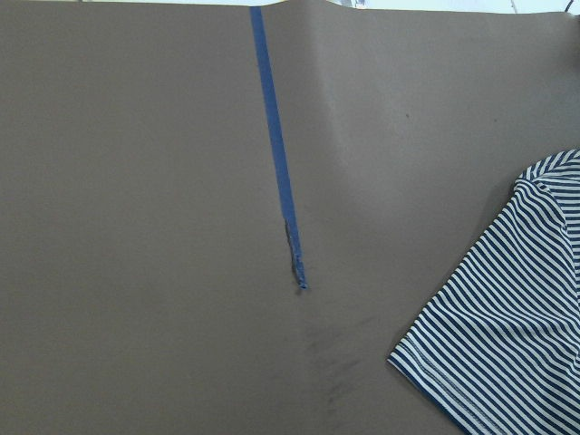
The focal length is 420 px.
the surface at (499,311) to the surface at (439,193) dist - 106 mm
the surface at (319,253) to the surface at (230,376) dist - 107 mm
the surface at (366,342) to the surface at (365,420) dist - 52 mm
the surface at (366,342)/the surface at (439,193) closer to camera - The surface at (366,342)
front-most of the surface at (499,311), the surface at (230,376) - The surface at (230,376)
